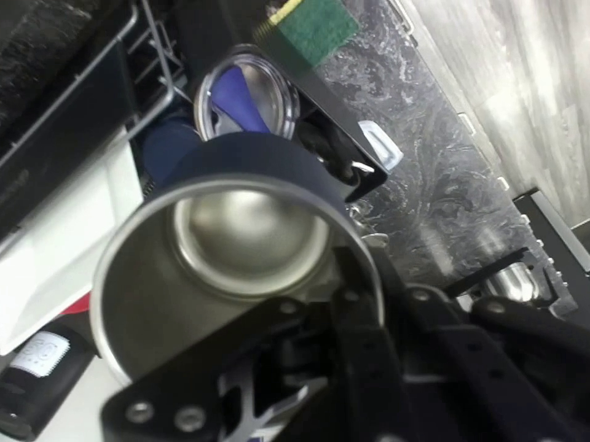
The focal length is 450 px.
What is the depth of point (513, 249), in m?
1.43
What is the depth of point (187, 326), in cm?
18.6
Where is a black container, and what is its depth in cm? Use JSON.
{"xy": [17, 406], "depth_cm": 48.3}
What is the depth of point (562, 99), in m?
2.49
